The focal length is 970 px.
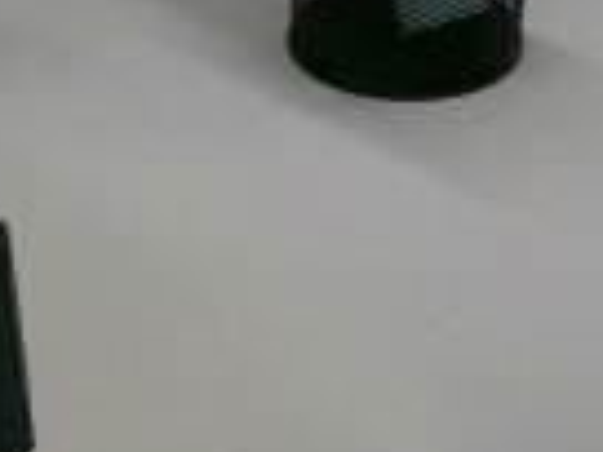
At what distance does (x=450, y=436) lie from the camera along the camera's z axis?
201 millimetres

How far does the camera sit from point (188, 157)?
28.7cm

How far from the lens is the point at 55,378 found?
8.58 inches

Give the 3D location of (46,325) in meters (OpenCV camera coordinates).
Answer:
(-0.059, 0.023, 0.232)

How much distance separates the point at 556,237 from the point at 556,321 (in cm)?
3.3

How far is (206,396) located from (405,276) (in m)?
0.060

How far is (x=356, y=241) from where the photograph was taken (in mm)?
253

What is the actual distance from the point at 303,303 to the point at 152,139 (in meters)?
0.088

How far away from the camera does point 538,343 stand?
0.221 m

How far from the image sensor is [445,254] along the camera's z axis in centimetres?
24.7

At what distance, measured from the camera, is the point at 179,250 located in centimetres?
25.2

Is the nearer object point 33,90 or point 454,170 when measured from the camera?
point 454,170

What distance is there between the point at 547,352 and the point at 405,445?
43mm

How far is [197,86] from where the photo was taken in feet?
1.043

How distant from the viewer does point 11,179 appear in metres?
0.279

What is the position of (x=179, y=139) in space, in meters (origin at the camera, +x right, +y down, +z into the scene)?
(-0.036, -0.026, 0.294)

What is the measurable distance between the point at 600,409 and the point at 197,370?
8.9 centimetres

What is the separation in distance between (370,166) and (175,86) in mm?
78

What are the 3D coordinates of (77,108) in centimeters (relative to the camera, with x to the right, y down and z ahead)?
(-7.0, -3.7, 30.9)
